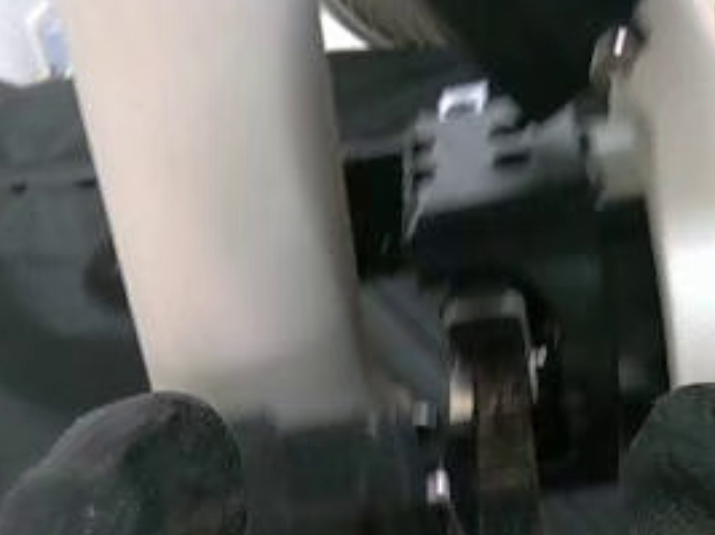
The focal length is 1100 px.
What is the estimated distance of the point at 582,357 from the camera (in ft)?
0.52

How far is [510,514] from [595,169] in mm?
50

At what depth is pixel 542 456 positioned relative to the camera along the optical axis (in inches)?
6.64

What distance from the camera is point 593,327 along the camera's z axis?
0.519 ft

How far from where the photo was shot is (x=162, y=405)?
0.307 ft

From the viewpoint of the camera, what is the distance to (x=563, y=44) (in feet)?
0.47

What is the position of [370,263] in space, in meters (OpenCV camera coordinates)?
(0.002, 0.000, 0.191)

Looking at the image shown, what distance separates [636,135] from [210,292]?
0.06 meters

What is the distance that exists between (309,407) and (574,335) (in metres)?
0.04

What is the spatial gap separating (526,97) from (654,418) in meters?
0.07

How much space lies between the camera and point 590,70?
0.14m

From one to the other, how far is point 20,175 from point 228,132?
277 mm

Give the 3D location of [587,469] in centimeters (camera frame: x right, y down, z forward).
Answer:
(3.6, 3.2, 17.0)

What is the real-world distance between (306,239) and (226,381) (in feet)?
0.08

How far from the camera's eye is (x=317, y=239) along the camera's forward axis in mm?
158

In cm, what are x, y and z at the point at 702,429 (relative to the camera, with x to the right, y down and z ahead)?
(2.8, 1.3, 8.7)

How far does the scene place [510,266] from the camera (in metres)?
0.16

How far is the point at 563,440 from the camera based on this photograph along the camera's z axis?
0.549ft
